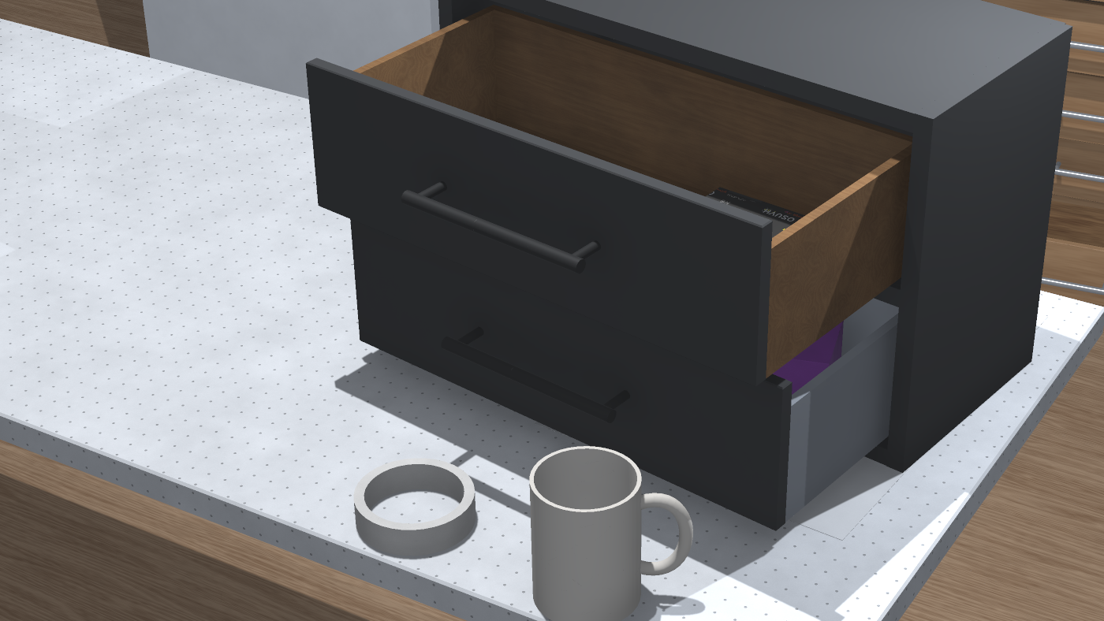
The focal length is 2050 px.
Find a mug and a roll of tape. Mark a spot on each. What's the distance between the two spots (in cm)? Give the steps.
Mug: at (594, 543), depth ≈ 141.3 cm
Roll of tape: at (415, 533), depth ≈ 151.6 cm
Difference across the image ≈ 13.0 cm
Depth difference = 151.6 - 141.3 = 10.3 cm
Distance = √(difference across the image² + depth difference²) = √(13.0² + 10.3²) = 16.6 cm
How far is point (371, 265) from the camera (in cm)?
170.1
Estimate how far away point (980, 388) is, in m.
1.67
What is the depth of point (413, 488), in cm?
159.8
